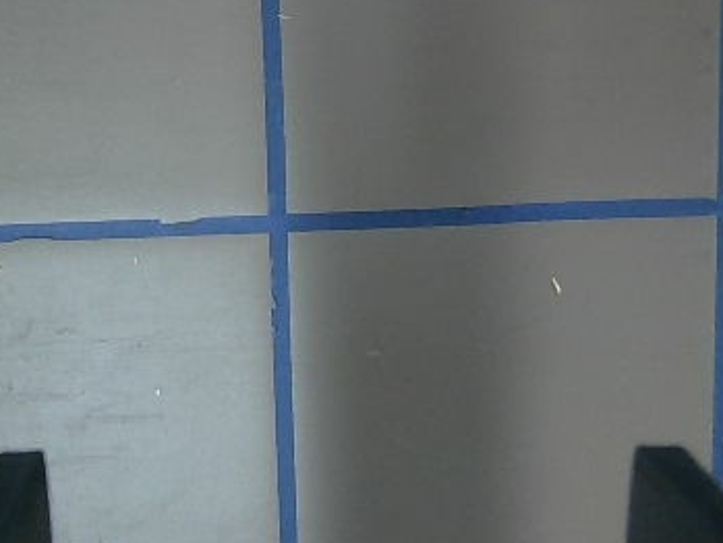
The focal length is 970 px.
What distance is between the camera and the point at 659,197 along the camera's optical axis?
534 mm

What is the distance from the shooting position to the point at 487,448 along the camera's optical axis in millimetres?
548

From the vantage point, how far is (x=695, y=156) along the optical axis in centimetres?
53.2

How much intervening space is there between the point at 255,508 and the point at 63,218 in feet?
0.632

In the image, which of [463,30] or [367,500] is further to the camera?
[367,500]

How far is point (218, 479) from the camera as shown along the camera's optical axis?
1.766ft

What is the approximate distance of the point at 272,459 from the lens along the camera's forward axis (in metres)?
0.539

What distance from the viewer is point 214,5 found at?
1.631 feet

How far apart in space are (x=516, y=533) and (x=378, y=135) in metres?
0.235

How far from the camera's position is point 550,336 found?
1.775 ft

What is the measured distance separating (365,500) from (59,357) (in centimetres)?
18.7

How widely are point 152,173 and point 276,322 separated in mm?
105

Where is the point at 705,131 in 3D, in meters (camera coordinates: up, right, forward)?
(0.074, 0.181, 0.530)

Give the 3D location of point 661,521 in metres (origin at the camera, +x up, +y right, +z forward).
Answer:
(-0.034, 0.041, 0.138)

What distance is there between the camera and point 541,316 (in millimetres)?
539

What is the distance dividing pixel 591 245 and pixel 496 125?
0.273ft

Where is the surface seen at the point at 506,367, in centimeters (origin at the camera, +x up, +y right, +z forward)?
(-5.2, 7.8, 54.2)

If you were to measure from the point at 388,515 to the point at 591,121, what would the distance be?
24.2cm

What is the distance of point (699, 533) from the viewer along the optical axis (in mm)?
125

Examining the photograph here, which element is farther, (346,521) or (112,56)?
(346,521)

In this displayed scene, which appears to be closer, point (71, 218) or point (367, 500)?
point (71, 218)
